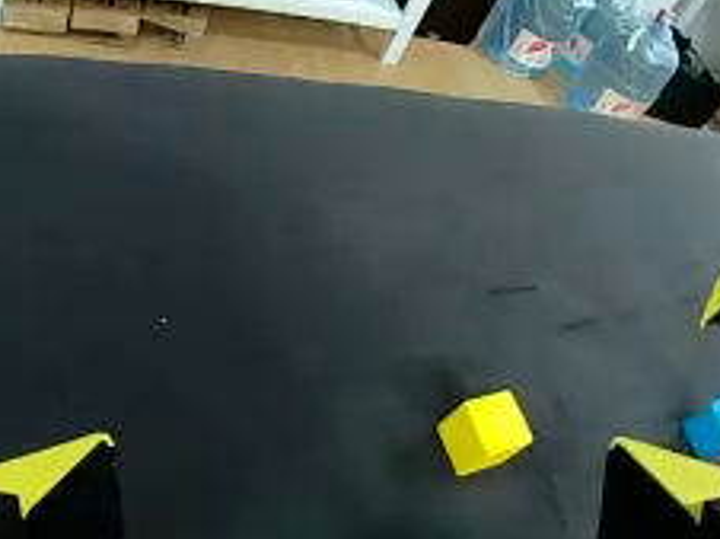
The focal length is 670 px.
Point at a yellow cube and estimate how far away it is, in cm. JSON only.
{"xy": [489, 428], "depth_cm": 30.2}
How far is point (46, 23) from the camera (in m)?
1.43
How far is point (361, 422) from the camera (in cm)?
31.1
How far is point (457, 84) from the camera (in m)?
1.95
